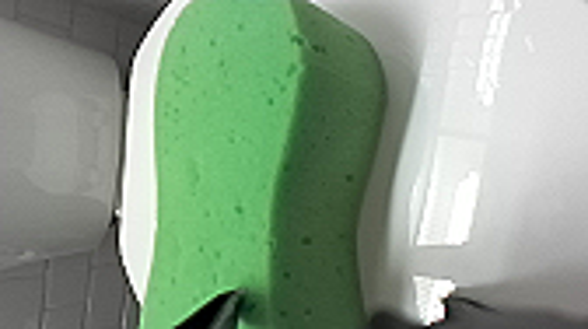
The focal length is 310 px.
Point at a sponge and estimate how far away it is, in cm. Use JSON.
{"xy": [271, 99], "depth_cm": 11.4}
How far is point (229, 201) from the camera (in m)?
0.128
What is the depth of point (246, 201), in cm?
12.1
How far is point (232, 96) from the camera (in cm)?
12.9
